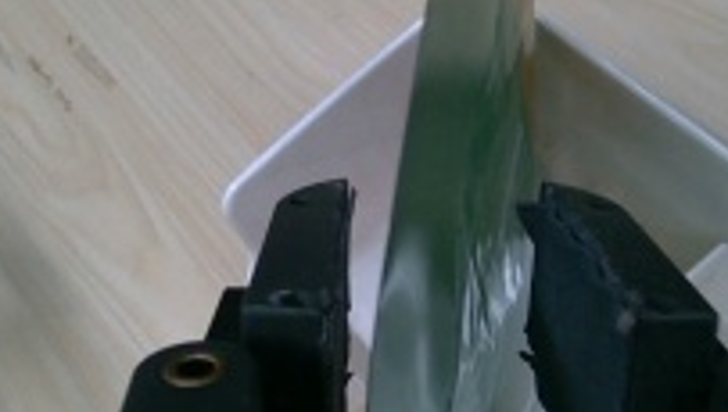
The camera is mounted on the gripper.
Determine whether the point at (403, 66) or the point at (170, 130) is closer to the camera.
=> The point at (403, 66).
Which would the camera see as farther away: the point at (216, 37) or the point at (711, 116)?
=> The point at (216, 37).
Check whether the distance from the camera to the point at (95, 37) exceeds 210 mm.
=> Yes.
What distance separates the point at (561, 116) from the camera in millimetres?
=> 290 mm.
